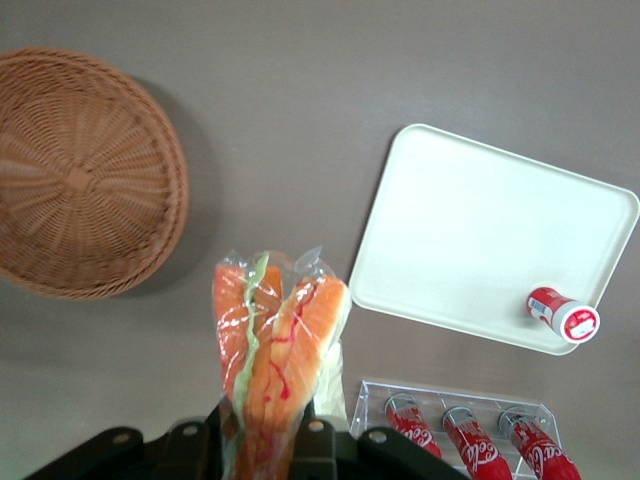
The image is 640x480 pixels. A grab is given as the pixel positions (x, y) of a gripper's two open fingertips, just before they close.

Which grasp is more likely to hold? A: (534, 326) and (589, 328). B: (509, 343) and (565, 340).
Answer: A

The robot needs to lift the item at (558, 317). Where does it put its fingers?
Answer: [[548, 337], [581, 293]]

